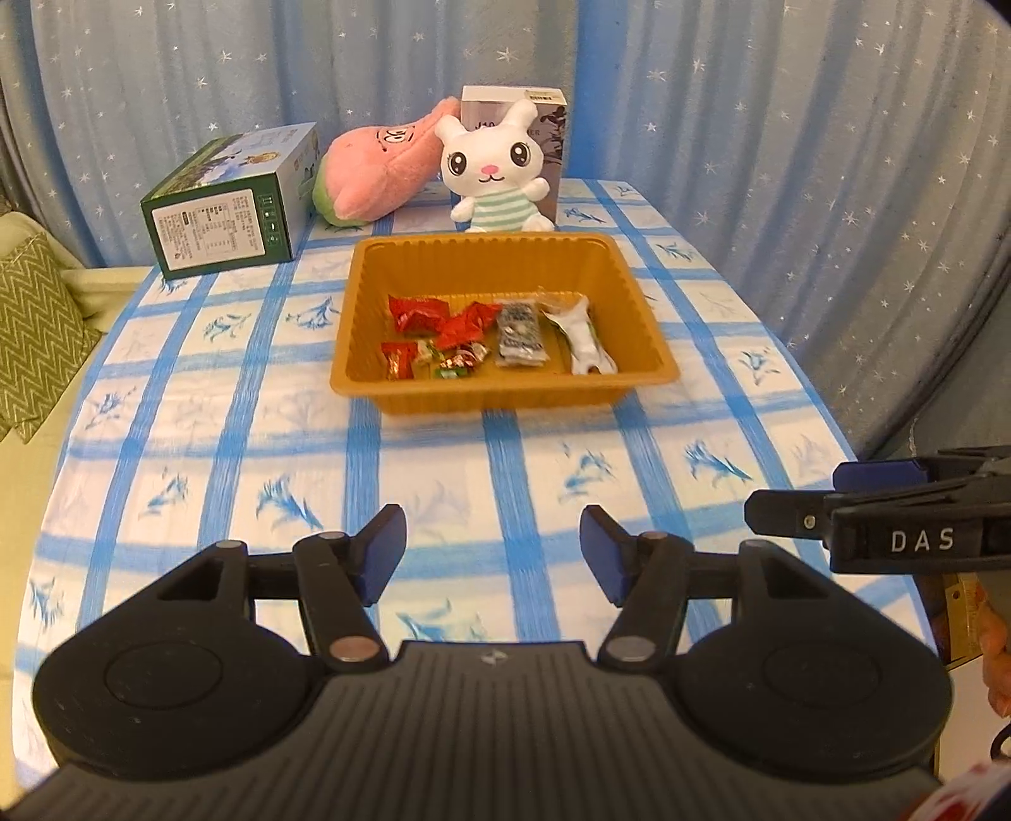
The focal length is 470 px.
1. Which of the white packet @ <584, 337> or the pink plush @ <378, 170> has the larger y coordinate if y increases upward in the image?
the pink plush
2. Reading the photo row by row from the top, which of the white packet @ <584, 337> or the pink plush @ <378, 170> would you reach first?
the pink plush
3. If the pink plush @ <378, 170> tows the white packet @ <584, 337> behind it, which way is the pair heading in the image, left or right?
left
4. If things can only be pushed rightward in the camera's view, which of the pink plush @ <378, 170> or the white packet @ <584, 337> should be pushed to widen the gap between them?
the white packet
